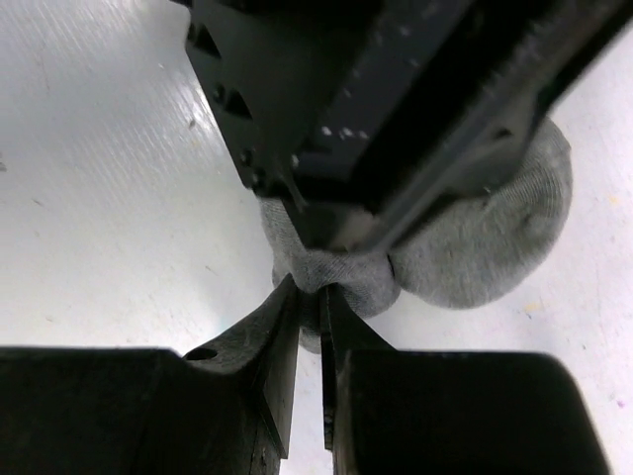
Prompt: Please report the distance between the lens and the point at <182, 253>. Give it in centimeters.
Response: Around 17 cm

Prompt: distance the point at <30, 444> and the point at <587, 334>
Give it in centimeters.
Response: Around 20 cm

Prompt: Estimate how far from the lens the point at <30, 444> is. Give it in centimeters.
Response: Around 3 cm

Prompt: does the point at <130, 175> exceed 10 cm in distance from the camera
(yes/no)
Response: Yes

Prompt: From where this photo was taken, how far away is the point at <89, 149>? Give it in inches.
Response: Around 6 in

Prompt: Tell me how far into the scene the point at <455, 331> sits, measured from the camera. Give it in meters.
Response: Around 0.17 m

